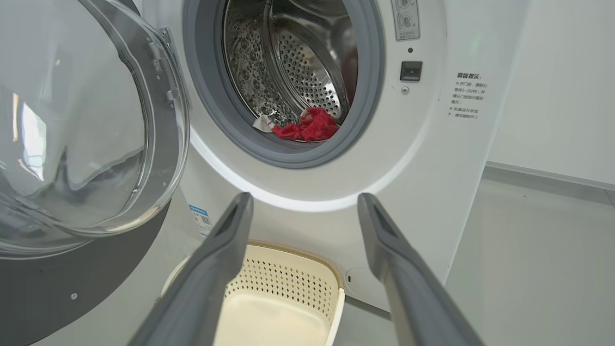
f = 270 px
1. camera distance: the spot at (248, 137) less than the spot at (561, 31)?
Yes
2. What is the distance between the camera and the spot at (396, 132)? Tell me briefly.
About 34.8 cm.
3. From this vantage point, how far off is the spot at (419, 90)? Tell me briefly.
Roughly 31.4 cm.
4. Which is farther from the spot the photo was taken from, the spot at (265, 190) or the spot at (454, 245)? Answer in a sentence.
The spot at (265, 190) is further.
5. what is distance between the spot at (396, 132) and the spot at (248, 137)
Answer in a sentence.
I get 25.4 cm.
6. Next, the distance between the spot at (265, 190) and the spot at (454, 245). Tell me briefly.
Roughly 32.0 cm in a straight line.
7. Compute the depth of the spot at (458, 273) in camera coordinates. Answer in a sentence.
I'd estimate 60.2 cm.
